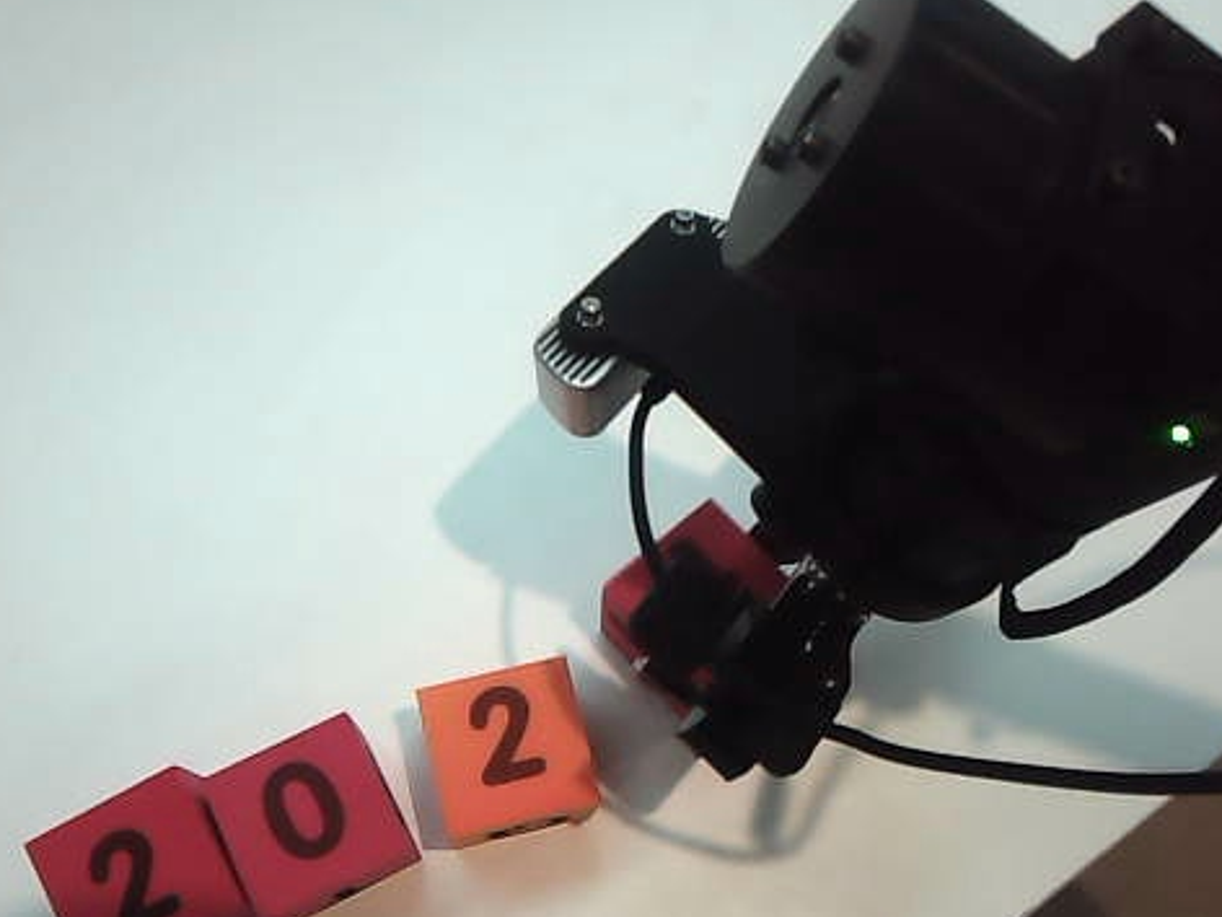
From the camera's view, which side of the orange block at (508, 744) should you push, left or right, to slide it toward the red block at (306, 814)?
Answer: Right
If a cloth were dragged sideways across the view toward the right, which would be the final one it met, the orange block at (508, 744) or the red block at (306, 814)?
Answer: The orange block
